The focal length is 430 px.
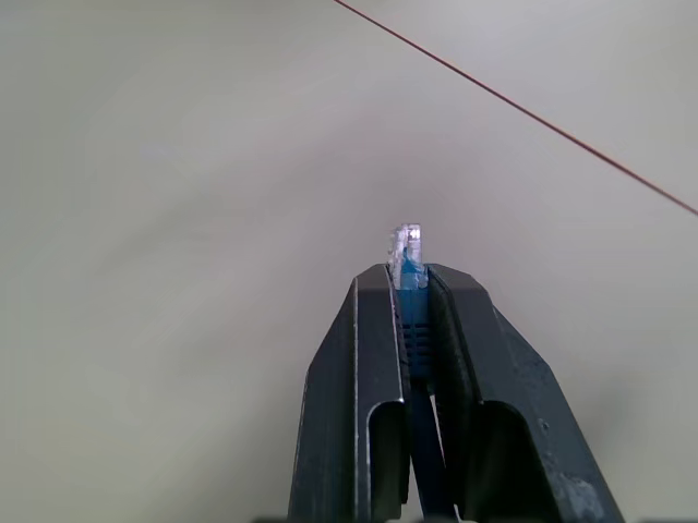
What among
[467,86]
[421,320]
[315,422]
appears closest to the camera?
[315,422]

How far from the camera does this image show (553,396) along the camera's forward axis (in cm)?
6.1

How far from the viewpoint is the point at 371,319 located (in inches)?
2.80

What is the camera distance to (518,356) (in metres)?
0.07

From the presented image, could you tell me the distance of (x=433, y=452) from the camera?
68 millimetres

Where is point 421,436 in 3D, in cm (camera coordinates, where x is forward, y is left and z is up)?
(6.9, -1.3, -2.8)

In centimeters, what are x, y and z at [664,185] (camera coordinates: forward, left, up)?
(15.6, -11.8, 2.8)

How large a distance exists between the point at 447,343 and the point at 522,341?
0.01m

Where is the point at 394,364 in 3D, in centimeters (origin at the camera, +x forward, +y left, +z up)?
(6.4, -0.8, -1.5)

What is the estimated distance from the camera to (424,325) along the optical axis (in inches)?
3.25

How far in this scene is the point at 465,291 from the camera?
0.249 feet

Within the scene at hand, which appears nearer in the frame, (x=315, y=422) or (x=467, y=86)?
(x=315, y=422)

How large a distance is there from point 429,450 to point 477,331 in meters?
0.02

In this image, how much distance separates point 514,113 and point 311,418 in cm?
15.7

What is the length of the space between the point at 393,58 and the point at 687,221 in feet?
0.43

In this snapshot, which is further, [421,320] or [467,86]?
[467,86]

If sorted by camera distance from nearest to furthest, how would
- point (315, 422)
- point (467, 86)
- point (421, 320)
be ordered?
point (315, 422)
point (421, 320)
point (467, 86)

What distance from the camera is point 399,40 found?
19.5 cm

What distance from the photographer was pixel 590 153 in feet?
0.53

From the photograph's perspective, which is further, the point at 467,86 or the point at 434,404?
the point at 467,86

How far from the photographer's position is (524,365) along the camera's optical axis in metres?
0.06

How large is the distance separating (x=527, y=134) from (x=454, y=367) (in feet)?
0.43
